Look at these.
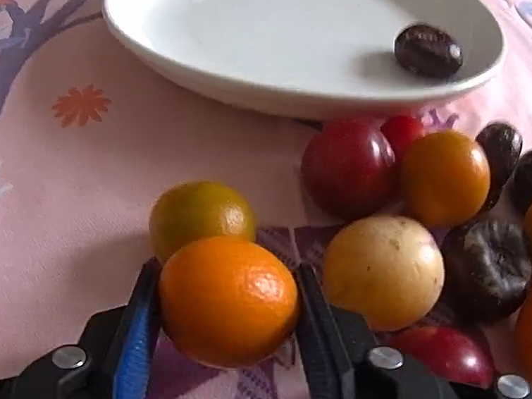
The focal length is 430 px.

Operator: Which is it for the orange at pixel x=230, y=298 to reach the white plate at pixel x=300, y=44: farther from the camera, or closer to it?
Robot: Farther.
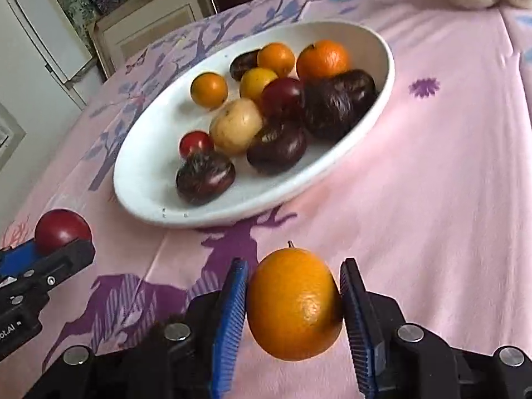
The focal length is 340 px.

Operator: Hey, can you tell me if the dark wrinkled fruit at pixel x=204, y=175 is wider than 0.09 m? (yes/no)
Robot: No.
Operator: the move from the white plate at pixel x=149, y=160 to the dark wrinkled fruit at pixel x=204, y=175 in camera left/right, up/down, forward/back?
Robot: Right 0.08 m, down 0.02 m, back 0.08 m.
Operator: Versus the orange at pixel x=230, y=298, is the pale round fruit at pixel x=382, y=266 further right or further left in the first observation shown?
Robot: Right.
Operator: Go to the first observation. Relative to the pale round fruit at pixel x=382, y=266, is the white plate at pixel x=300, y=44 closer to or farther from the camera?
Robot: Farther.
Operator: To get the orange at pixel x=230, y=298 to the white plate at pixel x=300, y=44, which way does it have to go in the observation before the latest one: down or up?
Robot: Up.
